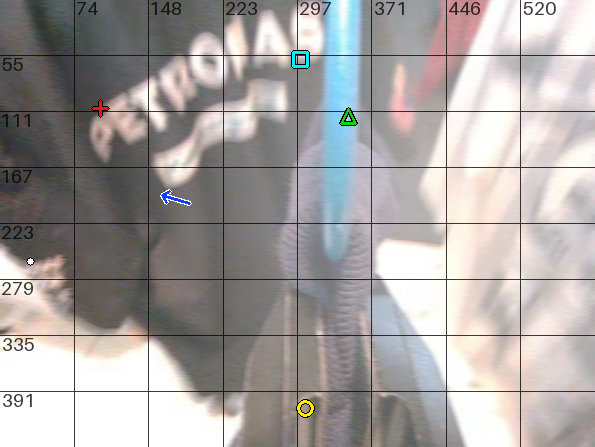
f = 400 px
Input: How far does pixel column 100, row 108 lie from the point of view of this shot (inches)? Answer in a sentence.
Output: The depth is 11.5 inches.
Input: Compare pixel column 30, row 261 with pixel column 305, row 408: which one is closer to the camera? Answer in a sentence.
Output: Pixel column 305, row 408 is closer.
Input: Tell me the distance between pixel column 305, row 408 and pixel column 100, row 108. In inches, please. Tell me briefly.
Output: Straight line: 11.7 inches.
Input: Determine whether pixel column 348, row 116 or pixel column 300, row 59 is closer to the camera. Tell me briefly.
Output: pixel column 348, row 116
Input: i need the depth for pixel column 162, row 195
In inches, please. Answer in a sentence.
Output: The camera is 14.1 inches from pixel column 162, row 195.
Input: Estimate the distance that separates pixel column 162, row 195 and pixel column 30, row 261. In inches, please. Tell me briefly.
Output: roughly 4.6 inches
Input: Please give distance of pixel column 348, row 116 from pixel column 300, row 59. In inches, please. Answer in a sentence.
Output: I'd say 11.3 inches.
